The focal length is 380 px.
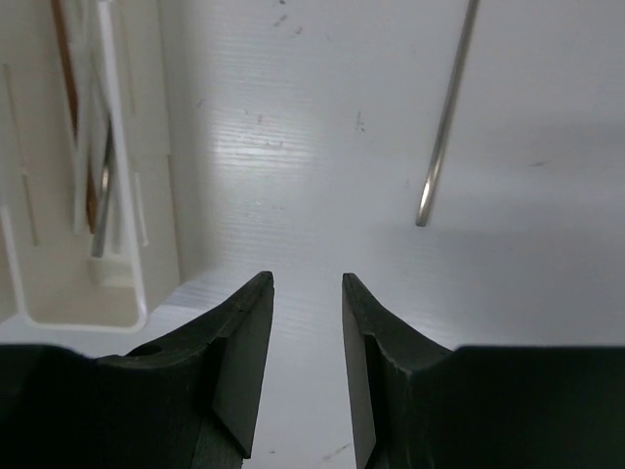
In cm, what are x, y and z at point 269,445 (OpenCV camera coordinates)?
(-4.5, 18.3, 32.6)

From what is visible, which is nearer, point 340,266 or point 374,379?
point 374,379

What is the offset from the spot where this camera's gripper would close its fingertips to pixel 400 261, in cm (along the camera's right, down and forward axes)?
(6.3, 0.2, 12.9)

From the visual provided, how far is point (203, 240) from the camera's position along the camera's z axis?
29.8 centimetres

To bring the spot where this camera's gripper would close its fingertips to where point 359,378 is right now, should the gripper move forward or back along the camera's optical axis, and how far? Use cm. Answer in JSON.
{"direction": "back", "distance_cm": 6.1}

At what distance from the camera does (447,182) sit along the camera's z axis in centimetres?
26.3

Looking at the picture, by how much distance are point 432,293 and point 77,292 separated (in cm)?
27.4

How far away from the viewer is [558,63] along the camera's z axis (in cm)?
23.9

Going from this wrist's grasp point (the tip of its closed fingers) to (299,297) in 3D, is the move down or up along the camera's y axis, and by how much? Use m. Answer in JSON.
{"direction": "down", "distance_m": 0.031}

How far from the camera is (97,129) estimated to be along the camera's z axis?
28.9 centimetres

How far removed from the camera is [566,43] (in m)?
0.24

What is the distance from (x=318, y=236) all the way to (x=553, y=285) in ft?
0.55

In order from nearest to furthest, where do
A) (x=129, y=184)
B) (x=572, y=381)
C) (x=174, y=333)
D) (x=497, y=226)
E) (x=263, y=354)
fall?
(x=572, y=381) → (x=174, y=333) → (x=263, y=354) → (x=129, y=184) → (x=497, y=226)

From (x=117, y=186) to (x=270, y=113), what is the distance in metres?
0.13

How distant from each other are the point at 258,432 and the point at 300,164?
228 millimetres

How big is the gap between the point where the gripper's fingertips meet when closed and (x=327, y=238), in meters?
0.14

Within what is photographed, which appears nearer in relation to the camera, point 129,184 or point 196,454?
point 196,454

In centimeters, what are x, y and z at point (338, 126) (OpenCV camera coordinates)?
(1.2, -7.3, 26.6)

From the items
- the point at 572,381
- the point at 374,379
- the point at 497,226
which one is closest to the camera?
the point at 572,381

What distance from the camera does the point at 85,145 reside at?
0.956ft

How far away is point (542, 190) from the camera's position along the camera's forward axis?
0.835ft

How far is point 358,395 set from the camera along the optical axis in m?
0.09

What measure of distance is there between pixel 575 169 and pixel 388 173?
0.12 metres

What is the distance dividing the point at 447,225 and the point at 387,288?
0.06m

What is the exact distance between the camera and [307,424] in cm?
31.6

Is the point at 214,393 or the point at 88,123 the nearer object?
the point at 214,393

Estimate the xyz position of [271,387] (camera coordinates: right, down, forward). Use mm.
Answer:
(-41, 128, 314)
